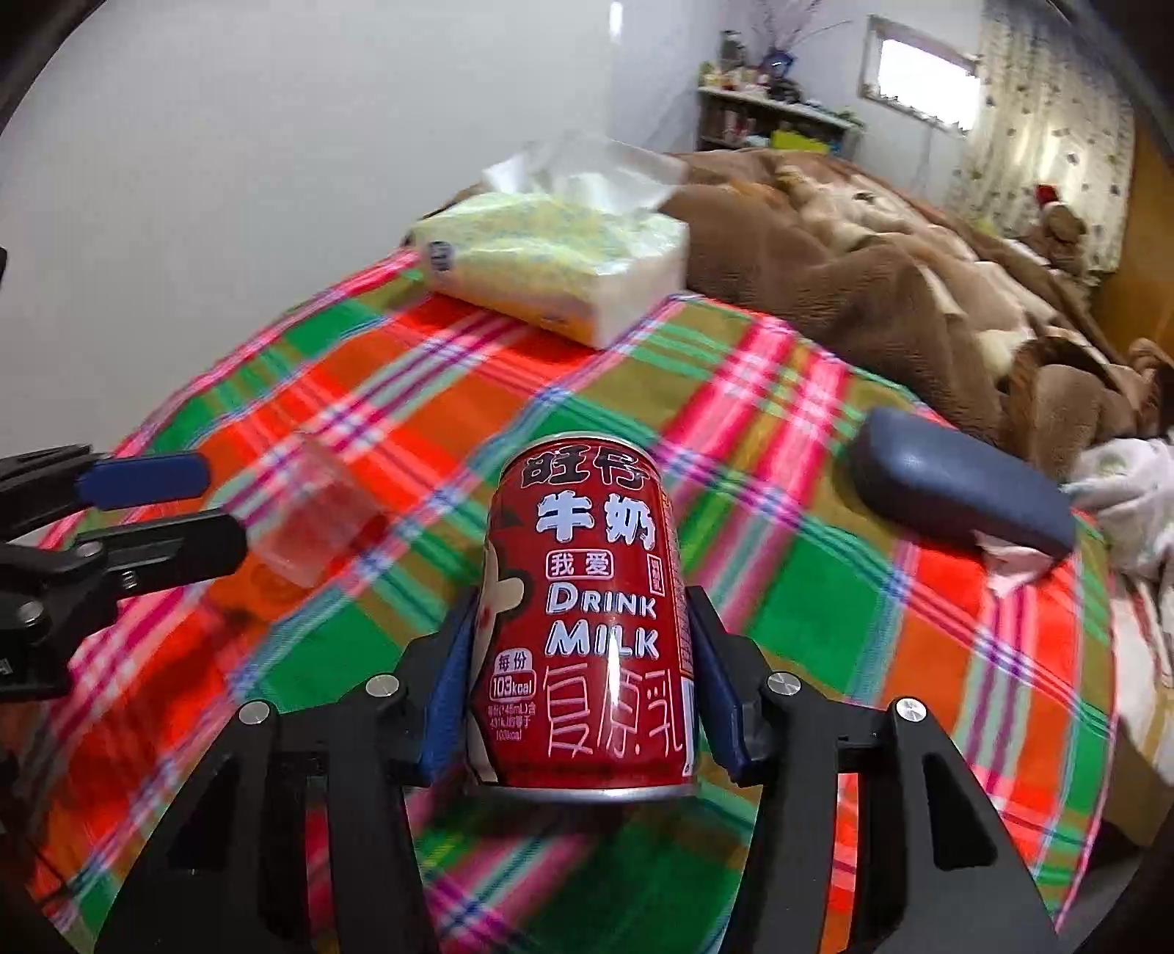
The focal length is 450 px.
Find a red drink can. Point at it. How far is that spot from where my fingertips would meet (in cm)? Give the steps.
Where the fingertips would meet: pixel (578, 612), depth: about 12.9 cm
Red drink can: pixel (580, 674), depth: about 7.7 cm
Ahead = object depth - fingertip depth = 7.7 - 12.9 = -5.2 cm
Right of the fingertips: about 0.0 cm
Down from the fingertips: about -0.3 cm
Total distance = sqrt(ahead^2 + right^2 + down^2) = sqrt((-5.2)^2 + 0.0^2 + (-0.3)^2) = 5.2 cm
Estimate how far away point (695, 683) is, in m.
0.093
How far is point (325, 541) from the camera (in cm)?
15.9
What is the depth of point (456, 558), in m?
0.158
